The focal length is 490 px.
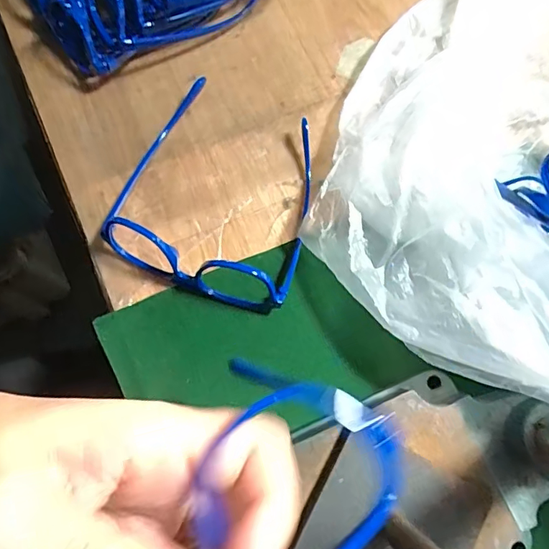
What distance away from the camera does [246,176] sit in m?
0.344

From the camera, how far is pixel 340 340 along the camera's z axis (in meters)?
0.316

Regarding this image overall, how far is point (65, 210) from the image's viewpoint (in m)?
0.654

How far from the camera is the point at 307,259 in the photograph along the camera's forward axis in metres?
0.322

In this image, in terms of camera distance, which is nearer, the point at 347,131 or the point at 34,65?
the point at 347,131

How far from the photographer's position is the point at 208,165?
1.128 feet

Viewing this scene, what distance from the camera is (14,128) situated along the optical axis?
545 mm

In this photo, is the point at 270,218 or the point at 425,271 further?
the point at 270,218

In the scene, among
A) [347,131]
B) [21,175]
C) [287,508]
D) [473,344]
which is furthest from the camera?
[21,175]

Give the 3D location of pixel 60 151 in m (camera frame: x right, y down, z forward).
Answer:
(-0.149, -0.086, 0.344)

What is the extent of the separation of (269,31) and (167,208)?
0.523 ft

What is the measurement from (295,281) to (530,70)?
0.245 metres

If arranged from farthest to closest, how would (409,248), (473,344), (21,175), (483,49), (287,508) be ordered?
(21,175)
(483,49)
(409,248)
(473,344)
(287,508)

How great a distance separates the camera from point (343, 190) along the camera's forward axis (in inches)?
11.84

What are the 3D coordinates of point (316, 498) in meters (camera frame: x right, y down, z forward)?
(0.022, 0.117, 0.256)

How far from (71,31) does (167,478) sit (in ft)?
1.102

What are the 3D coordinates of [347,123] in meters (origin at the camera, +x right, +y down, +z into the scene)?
(0.049, -0.102, 0.333)

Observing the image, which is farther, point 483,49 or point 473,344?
point 483,49

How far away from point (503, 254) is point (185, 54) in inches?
10.45

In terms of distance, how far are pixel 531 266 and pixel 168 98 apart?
0.876 feet

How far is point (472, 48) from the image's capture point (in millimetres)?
352

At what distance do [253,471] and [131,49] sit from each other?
317mm

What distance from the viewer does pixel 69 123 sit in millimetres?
351
